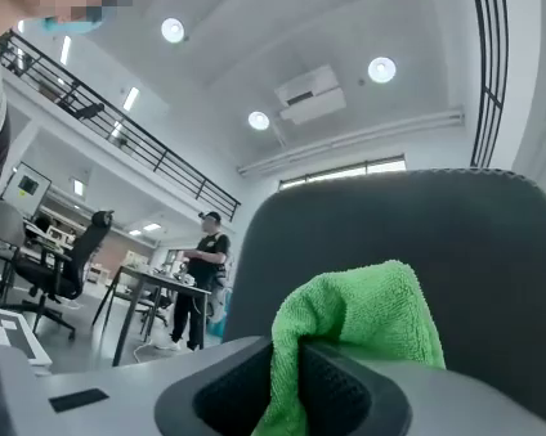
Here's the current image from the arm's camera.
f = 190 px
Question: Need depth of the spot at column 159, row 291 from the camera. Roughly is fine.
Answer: 2.14 m

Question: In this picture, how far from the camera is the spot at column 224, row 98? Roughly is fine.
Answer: 4.98 m

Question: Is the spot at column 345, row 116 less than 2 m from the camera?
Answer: no

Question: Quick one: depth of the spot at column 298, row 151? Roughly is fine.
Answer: 5.09 m

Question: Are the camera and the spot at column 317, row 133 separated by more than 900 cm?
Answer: no

